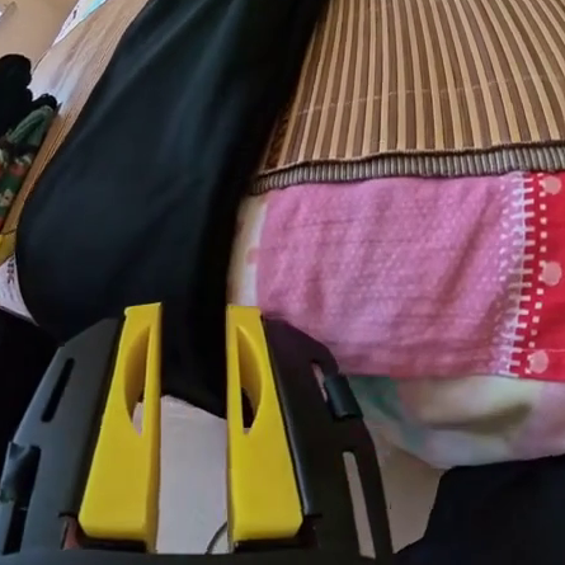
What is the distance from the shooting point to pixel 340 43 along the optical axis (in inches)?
7.28

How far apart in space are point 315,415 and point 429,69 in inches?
6.26

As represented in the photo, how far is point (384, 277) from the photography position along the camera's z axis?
0.128 m

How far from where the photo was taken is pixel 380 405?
0.472 feet

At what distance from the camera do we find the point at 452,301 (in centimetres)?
11.8

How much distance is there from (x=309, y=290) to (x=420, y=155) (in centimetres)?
6.8

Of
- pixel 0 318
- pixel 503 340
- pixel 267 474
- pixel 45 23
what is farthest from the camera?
pixel 45 23

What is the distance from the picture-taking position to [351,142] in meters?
0.150

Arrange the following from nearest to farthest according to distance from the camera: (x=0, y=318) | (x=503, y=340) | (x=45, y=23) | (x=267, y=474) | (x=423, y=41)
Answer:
(x=267, y=474) < (x=503, y=340) < (x=423, y=41) < (x=0, y=318) < (x=45, y=23)

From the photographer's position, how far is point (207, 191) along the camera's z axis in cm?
16.5

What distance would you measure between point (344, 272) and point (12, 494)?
12.5 centimetres

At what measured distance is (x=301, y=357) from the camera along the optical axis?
0.098 metres

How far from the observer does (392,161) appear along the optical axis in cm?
13.5

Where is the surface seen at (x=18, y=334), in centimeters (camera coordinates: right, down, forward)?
(-31.3, 5.8, 34.1)

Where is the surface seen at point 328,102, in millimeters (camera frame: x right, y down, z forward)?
(26, -88, 168)

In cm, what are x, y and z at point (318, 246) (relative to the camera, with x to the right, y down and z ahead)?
(1.4, -1.4, 14.3)

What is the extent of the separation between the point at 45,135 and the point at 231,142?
0.456 meters

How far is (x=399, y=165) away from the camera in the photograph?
0.437 ft

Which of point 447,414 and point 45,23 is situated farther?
point 45,23

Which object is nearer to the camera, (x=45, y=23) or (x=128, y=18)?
(x=128, y=18)

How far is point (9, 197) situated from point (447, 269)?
526 mm

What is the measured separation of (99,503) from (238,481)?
0.090 feet
